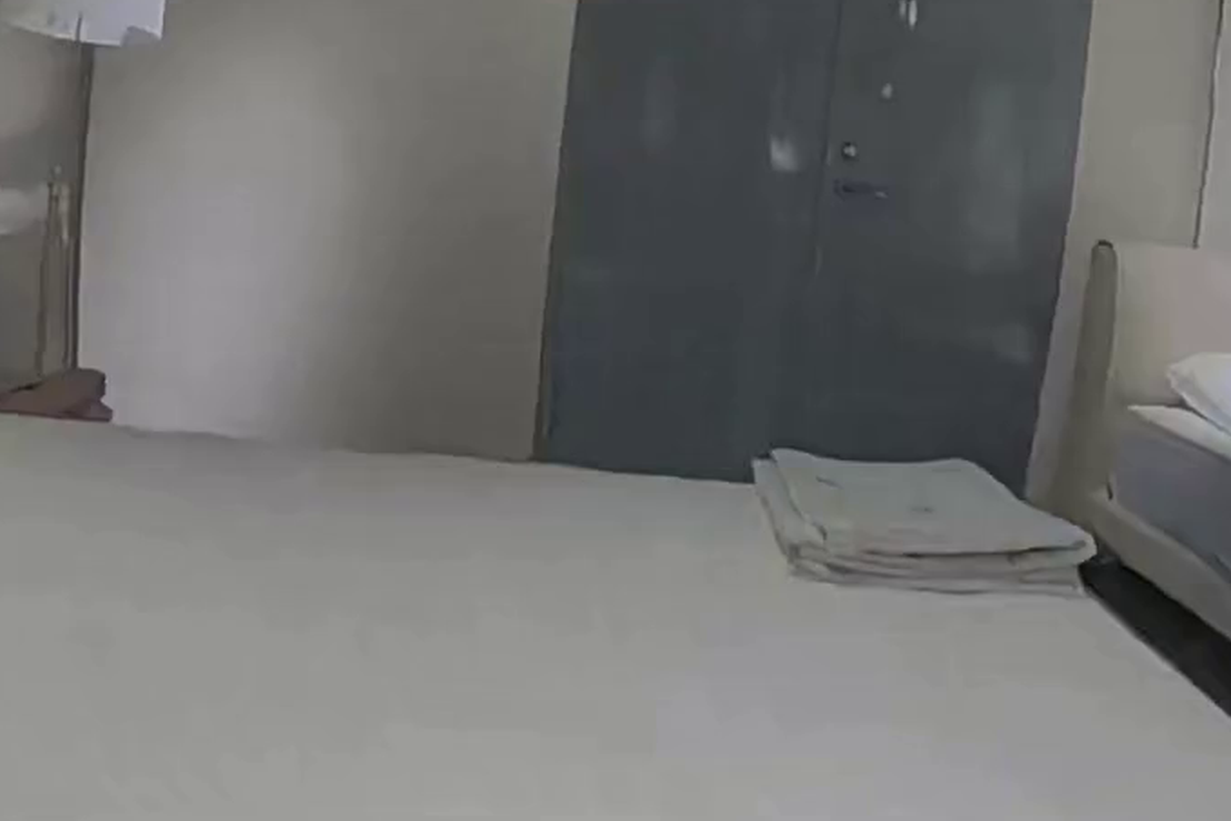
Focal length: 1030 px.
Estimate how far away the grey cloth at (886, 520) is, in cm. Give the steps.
Actual size ≈ 31.8 cm
Endpoints: (767, 514), (1081, 532)
Size in the image = √((1081 - 767)² + (532 - 514)²) = 315 px
Depth = focal length × actual size / size in the image = 1030 × 31.8 / 315 = 104.0 cm
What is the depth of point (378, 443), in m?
2.795
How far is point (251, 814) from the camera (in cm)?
47.7
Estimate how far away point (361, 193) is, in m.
2.632
